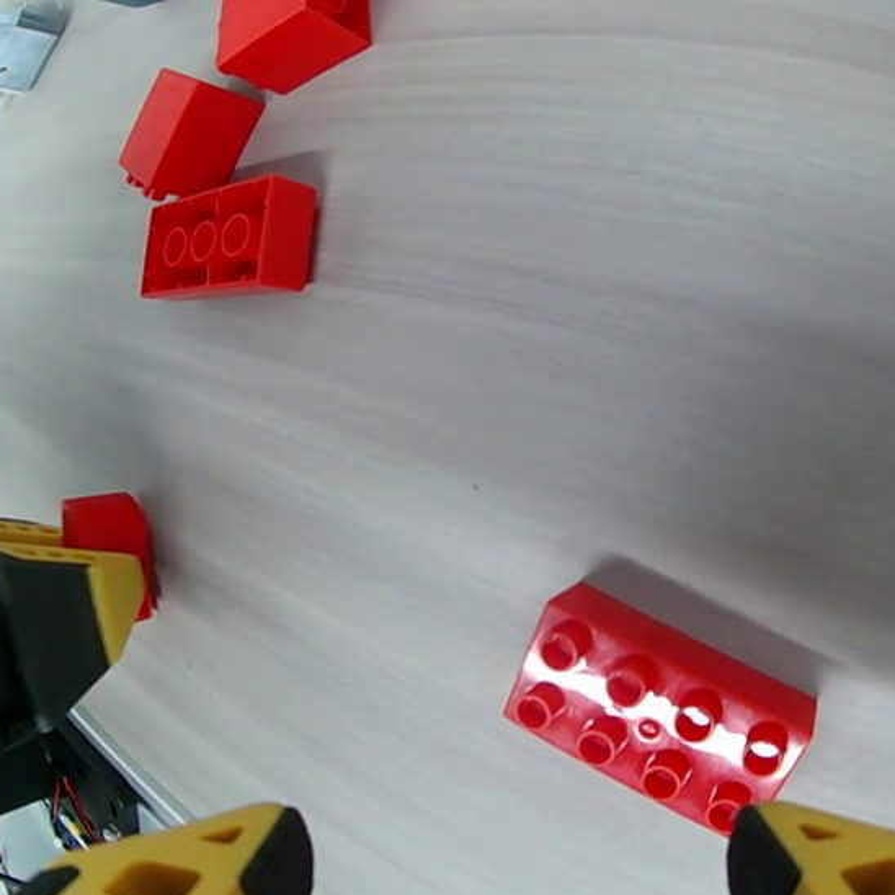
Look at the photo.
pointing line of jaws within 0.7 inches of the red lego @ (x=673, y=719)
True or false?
false
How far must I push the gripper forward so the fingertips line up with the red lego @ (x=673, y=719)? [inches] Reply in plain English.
Counting only the direction the gripper points, the red lego @ (x=673, y=719) is ahead of the jaw tips by 1.5 inches.
